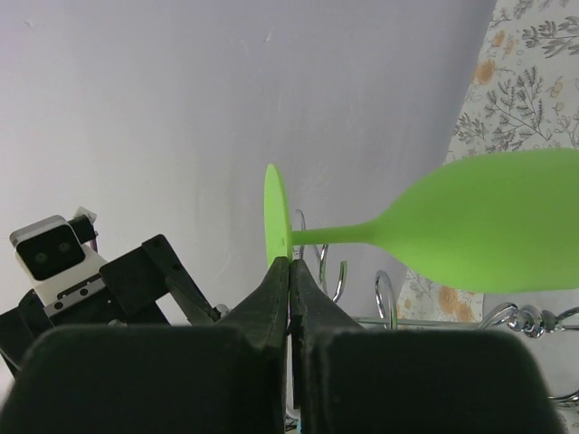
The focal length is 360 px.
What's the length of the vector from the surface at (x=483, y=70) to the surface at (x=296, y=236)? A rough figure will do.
Close to 44 cm.

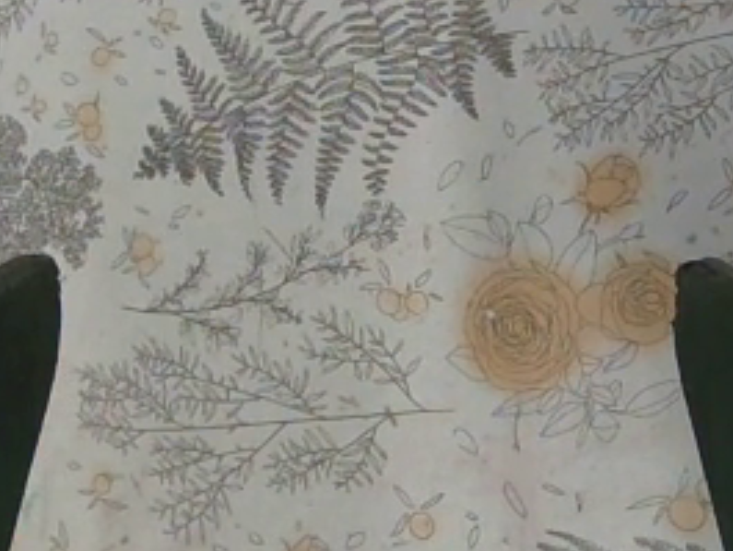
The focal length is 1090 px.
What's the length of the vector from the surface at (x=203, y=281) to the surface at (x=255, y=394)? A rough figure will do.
Close to 5 cm.

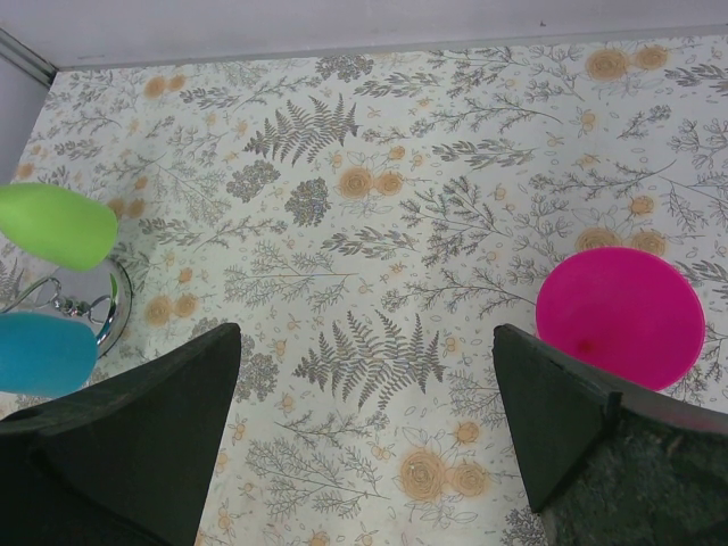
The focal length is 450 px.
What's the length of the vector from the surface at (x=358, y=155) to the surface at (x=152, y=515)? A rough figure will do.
Close to 47 cm.

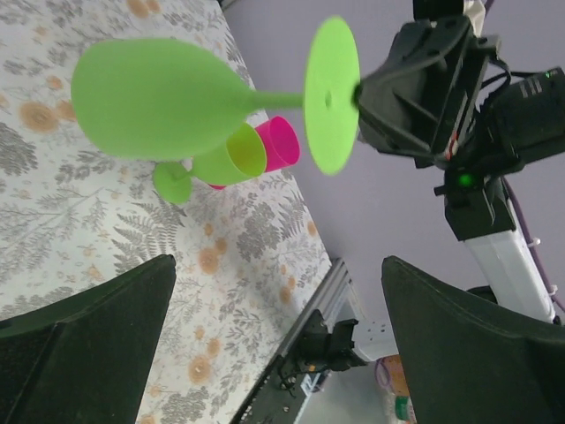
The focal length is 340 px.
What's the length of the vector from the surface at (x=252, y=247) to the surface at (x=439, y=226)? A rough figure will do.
Close to 46 cm.

